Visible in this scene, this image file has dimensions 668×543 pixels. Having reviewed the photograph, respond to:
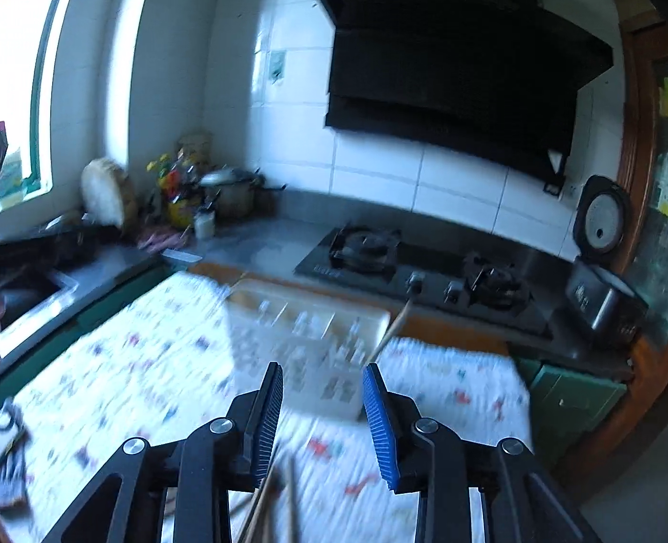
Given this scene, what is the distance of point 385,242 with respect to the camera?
2.969ft

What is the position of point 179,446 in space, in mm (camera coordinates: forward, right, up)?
(64, -44, -49)

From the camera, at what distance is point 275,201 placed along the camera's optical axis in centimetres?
119.8

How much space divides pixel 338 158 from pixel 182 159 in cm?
58.2

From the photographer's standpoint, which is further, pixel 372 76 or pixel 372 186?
pixel 372 186

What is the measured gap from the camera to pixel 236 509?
0.728 ft

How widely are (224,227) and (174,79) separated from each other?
2.314 feet

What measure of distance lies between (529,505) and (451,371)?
477mm

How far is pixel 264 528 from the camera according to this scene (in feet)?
0.677

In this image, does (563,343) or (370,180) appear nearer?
(563,343)

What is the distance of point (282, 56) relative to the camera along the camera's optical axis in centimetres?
95.8

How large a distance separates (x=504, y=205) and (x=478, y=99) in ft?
1.346

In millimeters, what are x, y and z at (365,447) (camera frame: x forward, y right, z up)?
(324, 43, -221)

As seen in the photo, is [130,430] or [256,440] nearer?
[256,440]

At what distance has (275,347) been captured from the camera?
12.75 inches

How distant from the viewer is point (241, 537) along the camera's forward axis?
7.53 inches

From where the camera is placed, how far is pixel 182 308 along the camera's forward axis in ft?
1.768

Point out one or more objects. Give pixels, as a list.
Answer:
- sink [34, 287]
- stick [392, 329]
